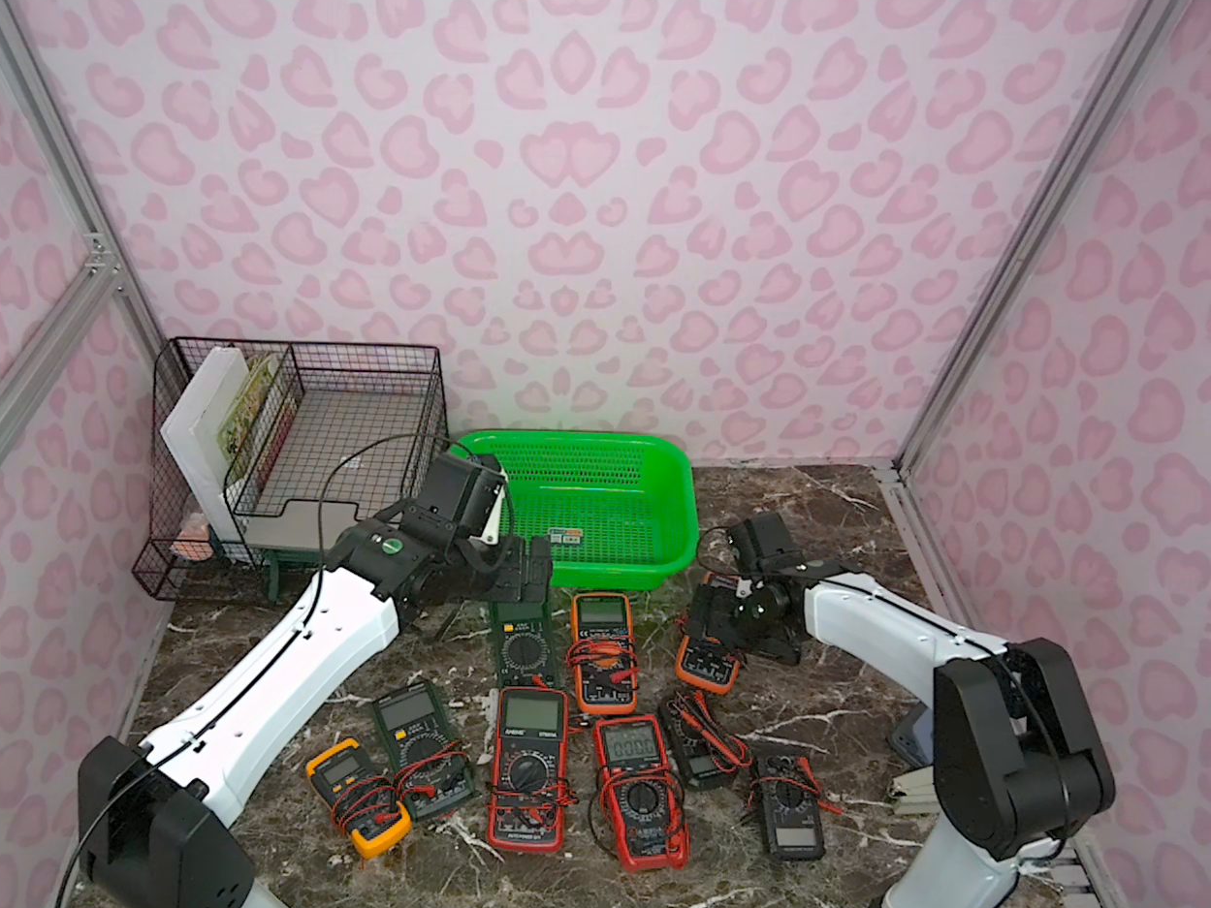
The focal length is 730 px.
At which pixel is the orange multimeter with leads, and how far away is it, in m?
(607, 678), 0.935 m
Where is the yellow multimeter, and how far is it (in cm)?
(362, 802), 82.6 cm
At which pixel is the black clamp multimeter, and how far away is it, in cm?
(787, 782), 83.9 cm
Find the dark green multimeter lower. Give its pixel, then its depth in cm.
(425, 737), 89.3 cm
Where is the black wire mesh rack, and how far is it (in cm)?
(264, 445), 98.4 cm
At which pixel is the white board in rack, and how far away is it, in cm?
(192, 428), 90.6 cm
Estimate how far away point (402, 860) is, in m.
0.837
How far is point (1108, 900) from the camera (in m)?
0.845
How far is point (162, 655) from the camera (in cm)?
101.5
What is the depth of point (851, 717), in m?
0.944
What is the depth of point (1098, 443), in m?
0.878
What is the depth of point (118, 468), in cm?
100.2
